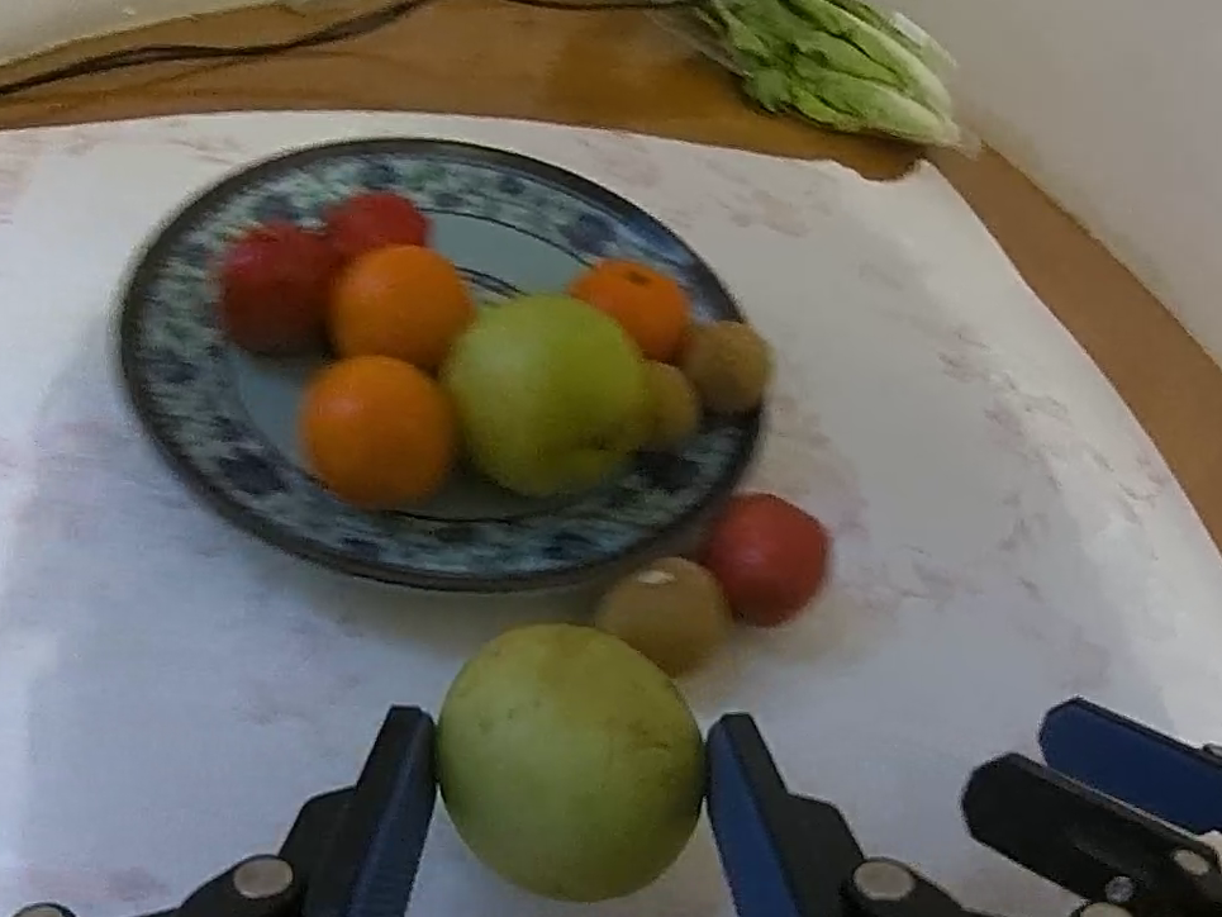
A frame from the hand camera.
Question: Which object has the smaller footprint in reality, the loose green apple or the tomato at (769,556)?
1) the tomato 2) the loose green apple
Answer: 1

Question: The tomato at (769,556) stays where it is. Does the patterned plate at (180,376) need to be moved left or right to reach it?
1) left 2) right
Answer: 2

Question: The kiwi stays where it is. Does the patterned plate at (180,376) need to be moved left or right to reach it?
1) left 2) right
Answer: 2

